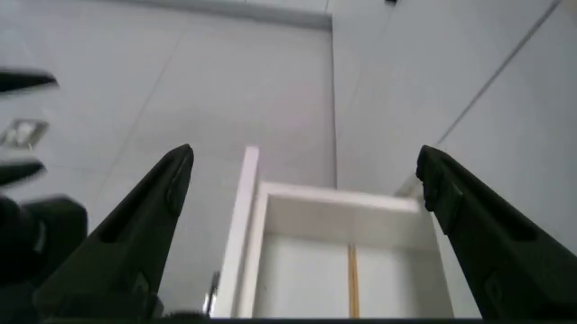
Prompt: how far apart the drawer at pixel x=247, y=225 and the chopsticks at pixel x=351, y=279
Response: 0.23 metres

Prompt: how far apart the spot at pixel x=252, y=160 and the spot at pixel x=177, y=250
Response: 0.60 metres

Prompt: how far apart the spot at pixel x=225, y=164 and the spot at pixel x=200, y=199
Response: 0.15 metres

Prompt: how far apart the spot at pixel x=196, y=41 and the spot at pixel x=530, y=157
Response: 1.49 metres

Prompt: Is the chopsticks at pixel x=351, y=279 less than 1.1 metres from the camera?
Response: yes

